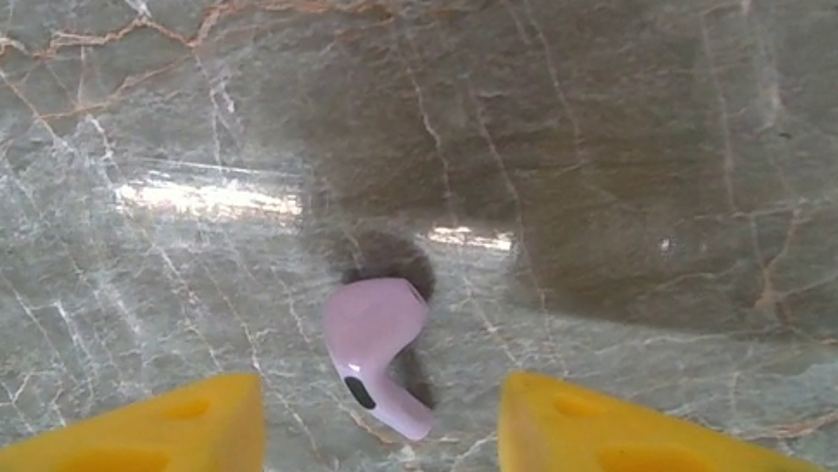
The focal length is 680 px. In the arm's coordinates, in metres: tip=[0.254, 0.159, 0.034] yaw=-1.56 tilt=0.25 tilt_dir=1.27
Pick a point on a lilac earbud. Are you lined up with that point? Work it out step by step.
Lilac earbud: at (375, 338)
Going straight down, the gripper lands at: (403, 337)
Gap right in the picture ≈ -0.005 m
Gap up in the picture ≈ 0.000 m
Picture right, in the arm's axes = (cos(yaw), sin(yaw)) = (cos(-1.56), sin(-1.56)) = (0.011, -1.000)
Picture up, in the arm's axes = (-sin(yaw), cos(yaw)) = (1.000, 0.011)
Move = gap right * picture right + gap up * picture up = -0.005 * (0.011, -1.000) + 0.000 * (1.000, 0.011) = (0.000, 0.005) m
New position = tip + move = (0.254, 0.159) + (0.000, 0.005) = (0.254, 0.164) m
Distance to move = sqrt(0.000^2 + 0.005^2) = 0.005 m
Lined up (within 0.02 m)? 0.005 < 0.02, so yes
